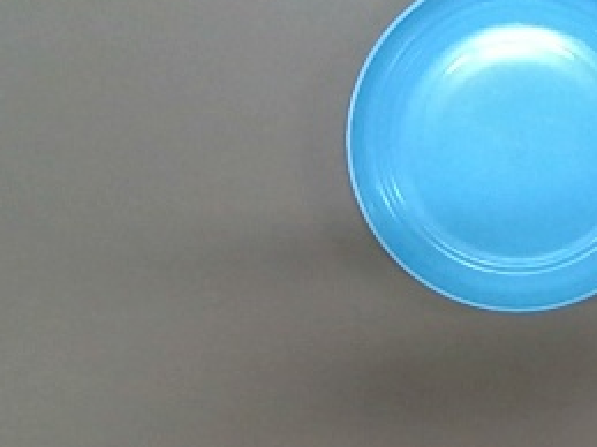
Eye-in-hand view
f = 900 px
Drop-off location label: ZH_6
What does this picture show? It shows a shiny blue plate, partly cut off by the edge of the photo, on a plain grayish-brown surface.
How far away from the viewer does the blue plate seen at (522,141) sit? Use cm. 51.5
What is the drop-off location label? ZH_6
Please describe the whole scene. A round, glossy blue dish sits toward the upper right, with its right side and top running out of view. Light reflects off it, and the rest of the view is a bare, grayish-brown surface with soft shadows.
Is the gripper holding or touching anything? Nothing that can be seen; no gripper is in view.
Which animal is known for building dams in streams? The beaver
